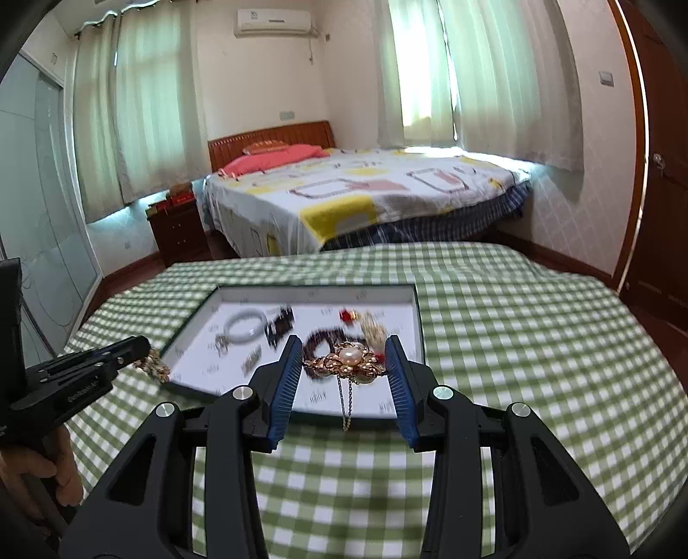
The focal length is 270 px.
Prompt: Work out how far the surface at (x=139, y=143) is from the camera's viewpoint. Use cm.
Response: roughly 159 cm

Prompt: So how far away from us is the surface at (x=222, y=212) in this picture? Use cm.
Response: roughly 151 cm

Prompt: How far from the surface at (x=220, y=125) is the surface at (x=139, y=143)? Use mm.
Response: roughly 824 mm

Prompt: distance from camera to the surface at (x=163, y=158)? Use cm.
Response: roughly 181 cm

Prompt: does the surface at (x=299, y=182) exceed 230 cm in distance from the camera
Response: no

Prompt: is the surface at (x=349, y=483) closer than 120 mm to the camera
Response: no

